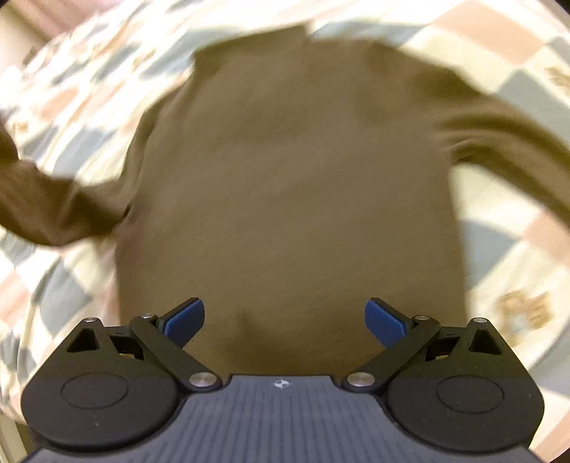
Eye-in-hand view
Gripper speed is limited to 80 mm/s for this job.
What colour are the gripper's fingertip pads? Blue.
Give the depth of the checked quilt near (499, 256) relative to the camera. [inches] Looks like 7.2 in.
What's the camera's distance to pixel (470, 258), in inches? Pixel (470, 258) sits about 7.5 in away.
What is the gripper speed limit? 80 mm/s
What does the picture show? A long-sleeved garment lies spread out on a patterned cloth, with a gripper at the bottom edge of the view.
How much distance separates the camera from the sweater near (285, 178), in inches? About 9.9 in.
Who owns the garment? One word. Unknown
